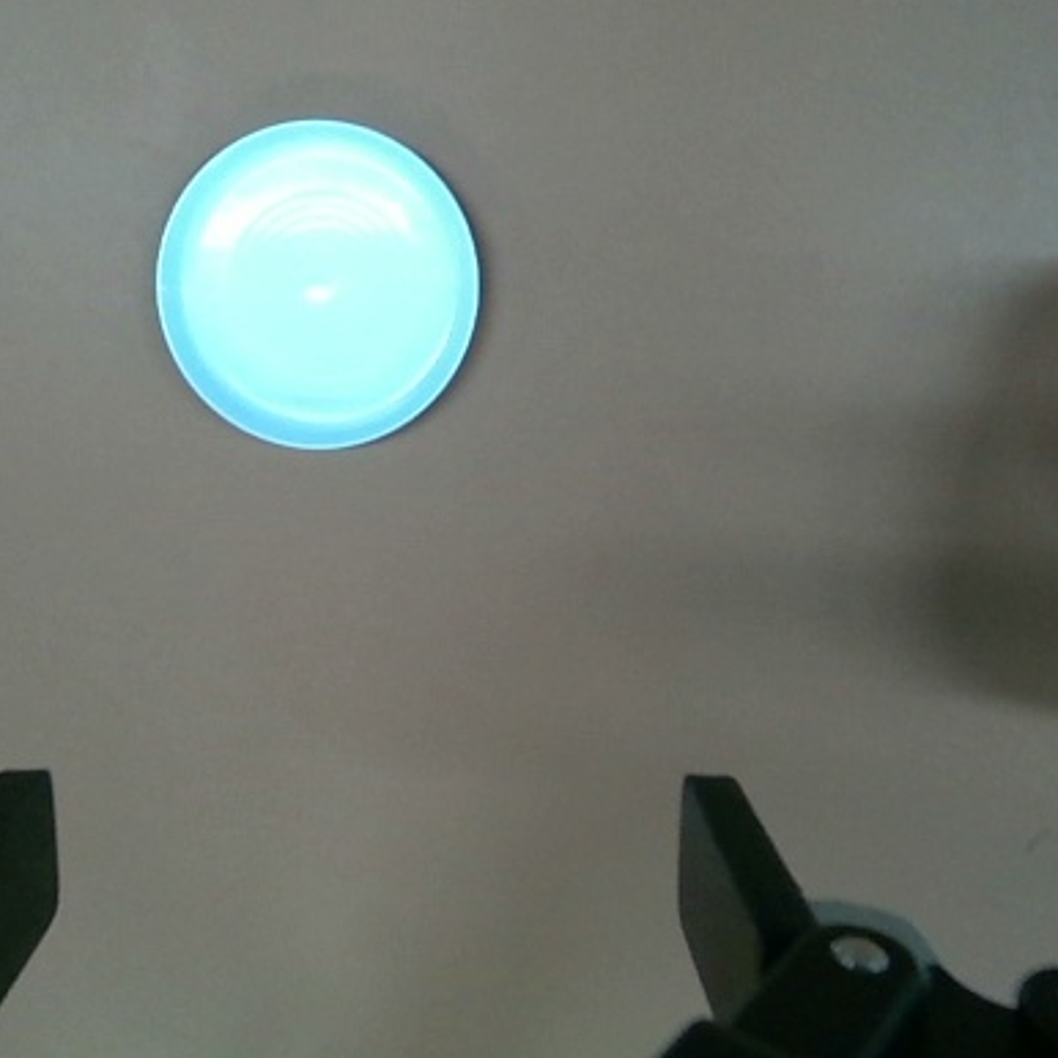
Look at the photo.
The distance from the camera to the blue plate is 0.610m.
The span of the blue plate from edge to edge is 0.184m.
